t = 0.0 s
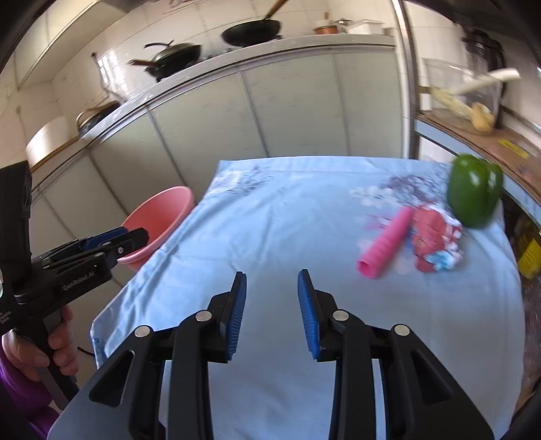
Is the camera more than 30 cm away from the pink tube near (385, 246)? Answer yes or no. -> No
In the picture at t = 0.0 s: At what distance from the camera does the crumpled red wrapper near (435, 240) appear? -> 14.9 cm
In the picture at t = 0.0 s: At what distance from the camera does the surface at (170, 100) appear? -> 64.4 cm
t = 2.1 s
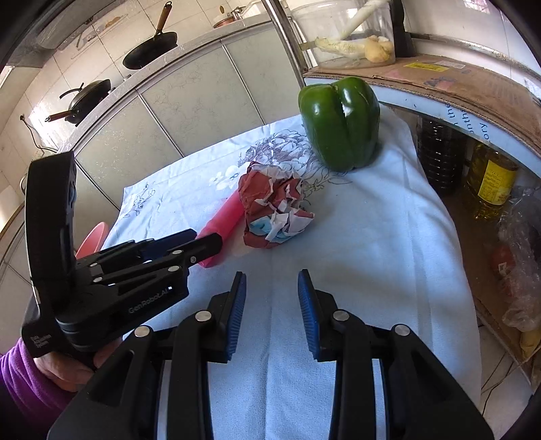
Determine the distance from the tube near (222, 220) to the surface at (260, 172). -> 5.9 cm
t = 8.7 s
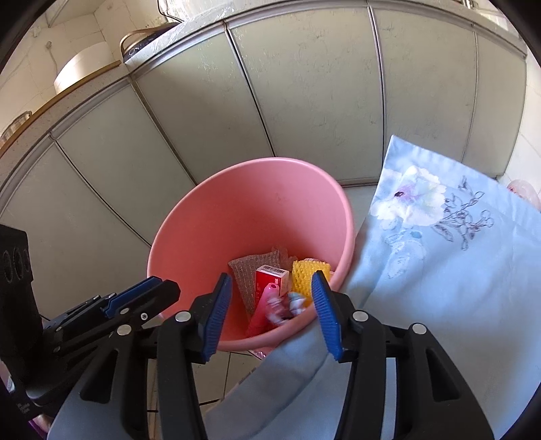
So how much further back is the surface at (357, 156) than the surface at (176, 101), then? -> 11.6 cm
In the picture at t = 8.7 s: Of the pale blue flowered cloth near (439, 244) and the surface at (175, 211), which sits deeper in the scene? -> The surface at (175, 211)
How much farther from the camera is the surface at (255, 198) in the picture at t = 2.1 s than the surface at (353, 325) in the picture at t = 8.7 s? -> 8.0 cm
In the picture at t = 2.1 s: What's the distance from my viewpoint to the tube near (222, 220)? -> 19.1 cm
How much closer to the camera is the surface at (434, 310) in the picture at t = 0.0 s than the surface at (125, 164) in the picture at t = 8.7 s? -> 36.6 cm
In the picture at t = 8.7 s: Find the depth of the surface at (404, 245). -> 14.0 cm
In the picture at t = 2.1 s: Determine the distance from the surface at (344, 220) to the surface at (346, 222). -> 0.2 cm
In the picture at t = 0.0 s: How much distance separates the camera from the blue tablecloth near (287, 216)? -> 28.7 cm
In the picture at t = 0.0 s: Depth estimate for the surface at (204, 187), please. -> 92.0 cm
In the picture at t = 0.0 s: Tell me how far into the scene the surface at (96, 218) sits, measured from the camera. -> 65.6 cm
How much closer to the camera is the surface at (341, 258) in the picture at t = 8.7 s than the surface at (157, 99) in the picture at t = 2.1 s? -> 48.4 cm
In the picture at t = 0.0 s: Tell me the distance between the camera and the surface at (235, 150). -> 84.4 cm
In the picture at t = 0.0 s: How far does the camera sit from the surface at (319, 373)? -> 13.6 cm
